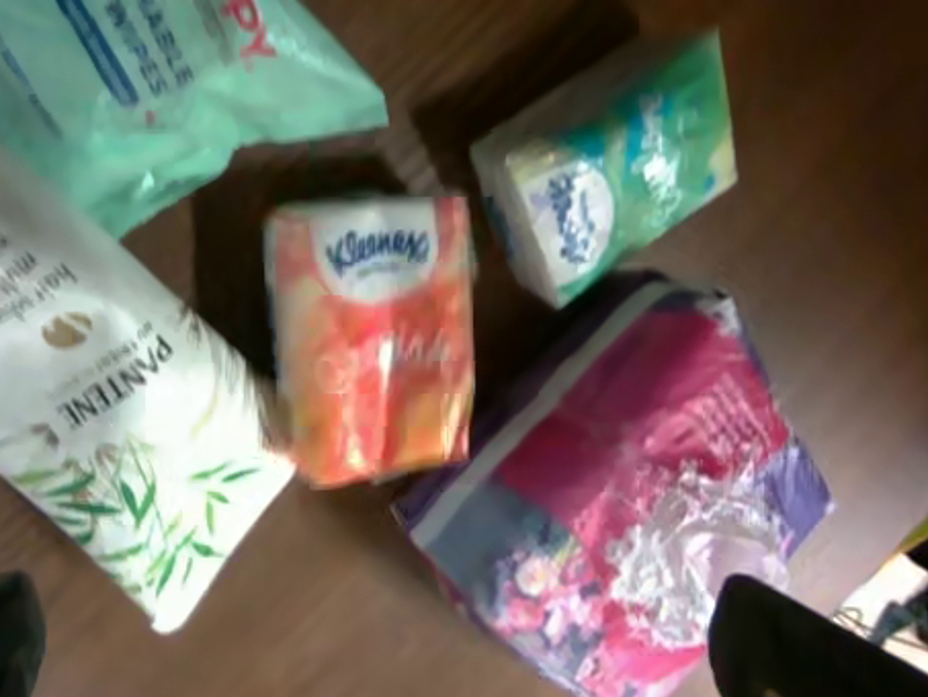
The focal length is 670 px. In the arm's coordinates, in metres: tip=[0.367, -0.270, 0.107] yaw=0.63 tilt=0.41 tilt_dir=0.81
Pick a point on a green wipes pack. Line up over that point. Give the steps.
Green wipes pack: at (148, 83)
Where the gripper would land: (234, 391)
Gap right in the image ≈ -0.014 m
Gap up in the image ≈ 0.072 m
Image right, in the arm's axes = (cos(yaw), sin(yaw)) = (cos(0.63), sin(0.63)) = (0.808, 0.589)
Image up, in the arm's axes = (-sin(yaw), cos(yaw)) = (-0.589, 0.808)
Move = gap right · image right + gap up · image up = -0.014 · (0.808, 0.589) + 0.072 · (-0.589, 0.808) = (-0.054, 0.050) m
Target = tip + move = (0.367, -0.270) + (-0.054, 0.050) = (0.313, -0.220) m
Length of the move = √((-0.054)² + 0.050²) = 0.074 m
Lined up before moving (within 0.02 m)? 0.074 ≥ 0.02, so no
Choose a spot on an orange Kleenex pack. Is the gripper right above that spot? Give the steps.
Orange Kleenex pack: at (373, 337)
Where the gripper would land: (234, 391)
Gap right in the image ≈ 0.037 m
Gap up in the image ≈ 0.011 m
Image right, in the arm's axes = (cos(yaw), sin(yaw)) = (cos(0.63), sin(0.63)) = (0.808, 0.589)
Image up, in the arm's axes = (-sin(yaw), cos(yaw)) = (-0.589, 0.808)
Move = gap right · image right + gap up · image up = 0.037 · (0.808, 0.589) + 0.011 · (-0.589, 0.808) = (0.023, 0.031) m
Target = tip + move = (0.367, -0.270) + (0.023, 0.031) = (0.390, -0.239) m
Length of the move = √(0.023² + 0.031²) = 0.039 m
Lined up (within 0.02 m)? 0.039 ≥ 0.02, so no
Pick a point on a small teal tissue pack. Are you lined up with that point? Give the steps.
Small teal tissue pack: at (603, 169)
Where the gripper would land: (234, 391)
Gap right in the image ≈ 0.102 m
Gap up in the image ≈ 0.054 m
Image right, in the arm's axes = (cos(yaw), sin(yaw)) = (cos(0.63), sin(0.63)) = (0.808, 0.589)
Image up, in the arm's axes = (-sin(yaw), cos(yaw)) = (-0.589, 0.808)
Move = gap right · image right + gap up · image up = 0.102 · (0.808, 0.589) + 0.054 · (-0.589, 0.808) = (0.051, 0.104) m
Target = tip + move = (0.367, -0.270) + (0.051, 0.104) = (0.418, -0.166) m
Length of the move = √(0.051² + 0.104²) = 0.116 m
Lined up (within 0.02 m)? 0.116 ≥ 0.02, so no
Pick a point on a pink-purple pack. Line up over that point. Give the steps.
Pink-purple pack: at (619, 503)
Where the gripper would land: (234, 391)
Gap right in the image ≈ 0.105 m
Gap up in the image ≈ -0.041 m
Image right, in the arm's axes = (cos(yaw), sin(yaw)) = (cos(0.63), sin(0.63)) = (0.808, 0.589)
Image up, in the arm's axes = (-sin(yaw), cos(yaw)) = (-0.589, 0.808)
Move = gap right · image right + gap up · image up = 0.105 · (0.808, 0.589) + (-0.041) · (-0.589, 0.808) = (0.109, 0.029) m
Target = tip + move = (0.367, -0.270) + (0.109, 0.029) = (0.476, -0.241) m
Length of the move = √(0.109² + 0.029²) = 0.113 m
Lined up before moving (within 0.02 m)? 0.113 ≥ 0.02, so no
